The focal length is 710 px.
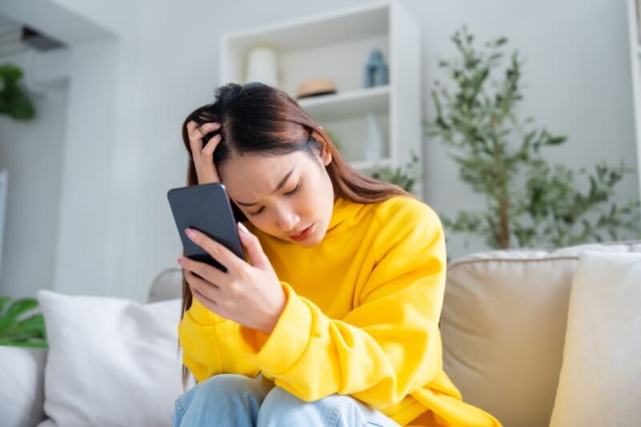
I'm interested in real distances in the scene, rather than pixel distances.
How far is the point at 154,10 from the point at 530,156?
2249 mm

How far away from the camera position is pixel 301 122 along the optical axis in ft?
3.74

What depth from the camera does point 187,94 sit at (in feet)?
11.9

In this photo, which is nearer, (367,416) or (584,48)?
(367,416)

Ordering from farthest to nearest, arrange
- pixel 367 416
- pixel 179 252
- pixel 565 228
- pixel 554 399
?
pixel 179 252
pixel 565 228
pixel 554 399
pixel 367 416

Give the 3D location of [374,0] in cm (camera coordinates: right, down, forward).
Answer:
(25, -97, 322)

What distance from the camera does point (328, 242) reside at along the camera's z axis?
1.26 metres

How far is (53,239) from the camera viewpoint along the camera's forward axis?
159 inches

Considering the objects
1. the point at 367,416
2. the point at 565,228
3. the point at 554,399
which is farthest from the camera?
the point at 565,228

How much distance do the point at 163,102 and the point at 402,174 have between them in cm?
157

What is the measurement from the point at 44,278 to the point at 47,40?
52.7 inches

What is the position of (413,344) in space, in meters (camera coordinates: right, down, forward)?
(0.14, 0.19, 1.02)

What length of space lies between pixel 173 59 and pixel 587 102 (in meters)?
2.11

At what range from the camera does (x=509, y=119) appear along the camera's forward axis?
273cm

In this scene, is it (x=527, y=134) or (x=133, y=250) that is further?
(x=133, y=250)

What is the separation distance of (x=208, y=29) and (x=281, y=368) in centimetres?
301

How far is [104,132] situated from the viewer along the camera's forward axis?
3680mm

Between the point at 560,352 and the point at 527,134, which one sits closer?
the point at 560,352

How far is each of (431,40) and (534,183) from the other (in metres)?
0.83

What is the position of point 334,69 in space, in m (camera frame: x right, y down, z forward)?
(0.06, -0.65, 3.19)

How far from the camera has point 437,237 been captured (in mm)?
1154

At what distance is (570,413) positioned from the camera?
126 centimetres

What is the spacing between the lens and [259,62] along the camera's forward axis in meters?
3.12
